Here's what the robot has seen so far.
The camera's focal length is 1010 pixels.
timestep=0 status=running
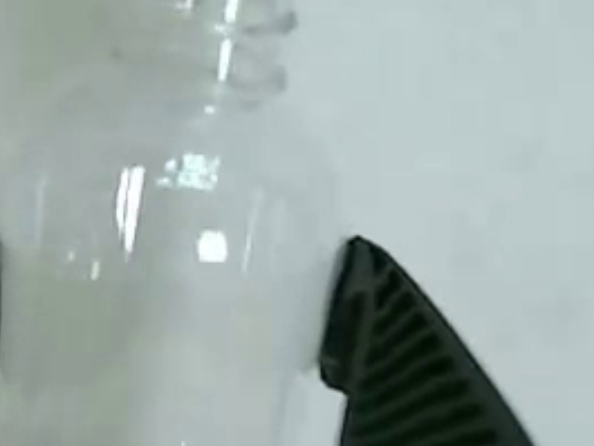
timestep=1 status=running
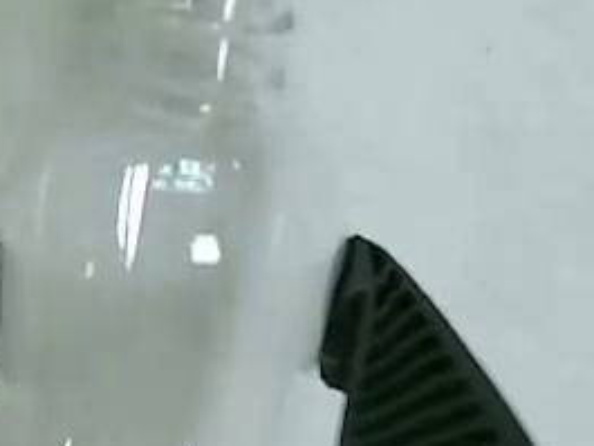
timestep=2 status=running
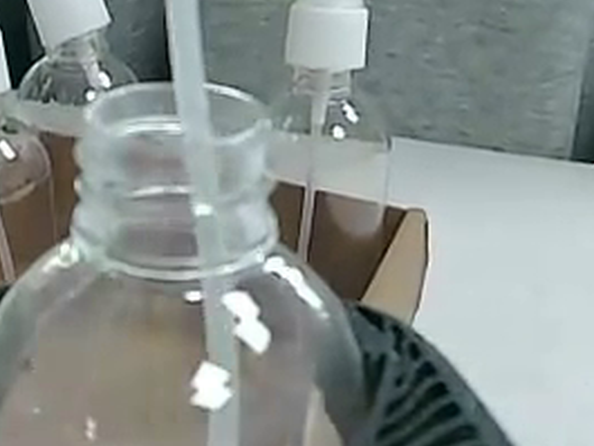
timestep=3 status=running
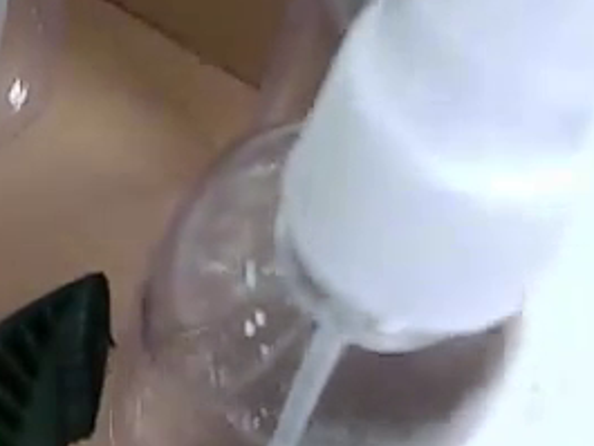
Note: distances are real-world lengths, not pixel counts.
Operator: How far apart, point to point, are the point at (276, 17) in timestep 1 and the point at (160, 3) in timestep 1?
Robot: Roughly 1.6 cm.
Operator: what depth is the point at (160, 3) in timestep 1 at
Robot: Roughly 13.2 cm.
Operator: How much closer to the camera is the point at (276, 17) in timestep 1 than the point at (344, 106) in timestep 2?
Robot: 15.7 cm.
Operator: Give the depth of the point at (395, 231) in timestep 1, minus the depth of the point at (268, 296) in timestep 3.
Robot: 5.0 cm.
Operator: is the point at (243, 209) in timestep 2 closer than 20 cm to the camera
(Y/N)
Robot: Y.
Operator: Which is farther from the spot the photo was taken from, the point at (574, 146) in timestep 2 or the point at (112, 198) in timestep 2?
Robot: The point at (574, 146) in timestep 2.
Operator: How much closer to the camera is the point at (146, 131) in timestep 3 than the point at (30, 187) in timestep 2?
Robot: 6.6 cm.
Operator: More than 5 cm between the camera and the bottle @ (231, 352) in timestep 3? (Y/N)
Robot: Y.
